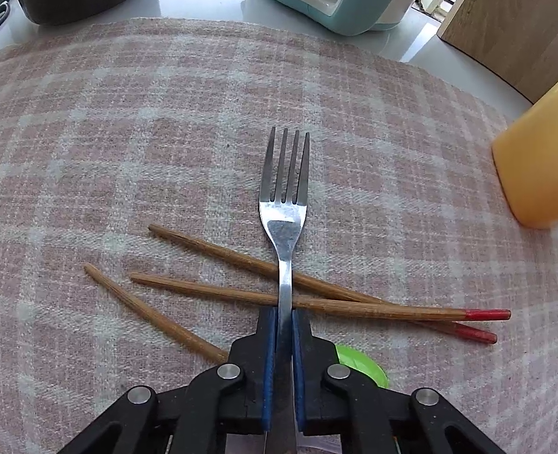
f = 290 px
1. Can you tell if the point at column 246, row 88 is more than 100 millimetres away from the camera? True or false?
True
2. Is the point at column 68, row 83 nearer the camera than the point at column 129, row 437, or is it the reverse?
The point at column 129, row 437
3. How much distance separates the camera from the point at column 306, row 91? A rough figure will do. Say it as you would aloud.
One hundred seventy-four millimetres
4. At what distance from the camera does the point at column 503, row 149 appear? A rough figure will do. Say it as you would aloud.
One hundred ninety-three millimetres
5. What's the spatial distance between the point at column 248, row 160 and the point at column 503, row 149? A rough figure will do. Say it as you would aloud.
Two hundred twenty-five millimetres
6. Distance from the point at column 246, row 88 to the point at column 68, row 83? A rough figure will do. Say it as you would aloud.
One hundred twenty-eight millimetres
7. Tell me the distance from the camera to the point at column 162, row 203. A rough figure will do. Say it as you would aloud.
One hundred thirty-one millimetres
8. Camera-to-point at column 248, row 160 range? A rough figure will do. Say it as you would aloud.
One hundred forty-eight millimetres
